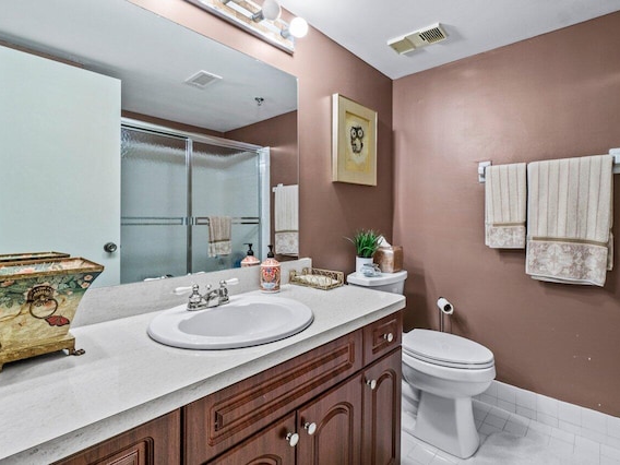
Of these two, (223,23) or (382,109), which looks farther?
(382,109)

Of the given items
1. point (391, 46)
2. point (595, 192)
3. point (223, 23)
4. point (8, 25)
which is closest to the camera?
point (8, 25)

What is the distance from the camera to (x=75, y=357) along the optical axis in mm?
804

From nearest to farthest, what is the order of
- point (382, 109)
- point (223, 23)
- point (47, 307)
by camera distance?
point (47, 307) → point (223, 23) → point (382, 109)

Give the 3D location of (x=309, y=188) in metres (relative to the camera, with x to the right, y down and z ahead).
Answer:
(0.00, -0.24, 1.84)

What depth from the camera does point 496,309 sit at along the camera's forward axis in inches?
83.1

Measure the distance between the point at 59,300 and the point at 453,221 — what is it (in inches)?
85.4

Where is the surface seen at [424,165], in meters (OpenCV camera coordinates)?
(0.82, -0.48, 2.38)

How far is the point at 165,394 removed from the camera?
2.12 ft

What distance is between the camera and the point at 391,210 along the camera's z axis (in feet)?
8.32

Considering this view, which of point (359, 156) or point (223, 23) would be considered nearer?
point (223, 23)

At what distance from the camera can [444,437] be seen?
1746 millimetres

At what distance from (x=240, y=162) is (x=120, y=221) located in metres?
0.55

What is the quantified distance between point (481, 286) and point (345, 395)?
1.46 m

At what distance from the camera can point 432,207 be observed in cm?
236

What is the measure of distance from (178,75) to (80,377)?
1.08m

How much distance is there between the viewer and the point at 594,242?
5.56 feet

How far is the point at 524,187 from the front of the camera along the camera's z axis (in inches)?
75.5

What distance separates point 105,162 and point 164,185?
0.20m

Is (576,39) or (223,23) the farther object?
(576,39)

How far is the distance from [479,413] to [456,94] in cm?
204

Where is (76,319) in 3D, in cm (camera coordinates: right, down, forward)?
(-71, 26, 102)

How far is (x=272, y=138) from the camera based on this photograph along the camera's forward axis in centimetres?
161
